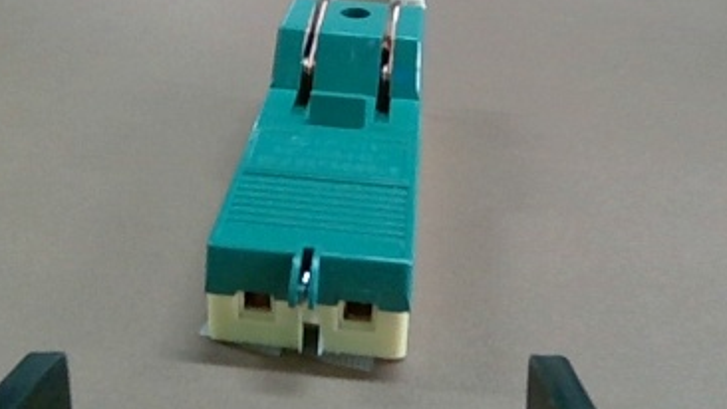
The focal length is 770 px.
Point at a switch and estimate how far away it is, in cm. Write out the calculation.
Location: (320, 169)
Endpoints: (244, 148), (420, 162)
Apparent span = √((420 − 244)² + (162 − 148)²) = 177 px
Actual span ≈ 4.3 cm
Depth = focal length × actual span / apparent span = 770 × 4.3 / 177 = 18.7 cm
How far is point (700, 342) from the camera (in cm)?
18.0
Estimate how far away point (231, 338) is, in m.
0.17
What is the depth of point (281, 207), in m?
0.17
